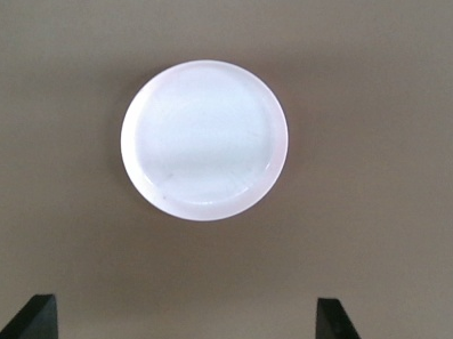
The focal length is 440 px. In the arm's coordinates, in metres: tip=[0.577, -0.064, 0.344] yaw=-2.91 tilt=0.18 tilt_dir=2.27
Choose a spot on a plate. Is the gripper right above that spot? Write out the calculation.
Plate: pixel (205, 128)
Going straight down, the gripper lands at: (180, 118)
Offset right in the picture ~ 0.028 m
Offset up in the picture ~ -0.013 m
Picture right, in the arm's axes = (cos(yaw), sin(yaw)) = (cos(-2.91), sin(-2.91)) = (-0.973, -0.230)
Picture up, in the arm's axes = (-sin(yaw), cos(yaw)) = (0.230, -0.973)
Move = offset right * picture right + offset up * picture up = 0.028 * (-0.973, -0.230) + (-0.013) * (0.230, -0.973) = (-0.030, 0.006) m
New position = tip + move = (0.577, -0.064) + (-0.030, 0.006) = (0.547, -0.058) m
Distance to move = sqrt((-0.030)**2 + 0.006**2) = 0.031 m
Lined up (within 0.02 m)? 0.031 >= 0.02, so no
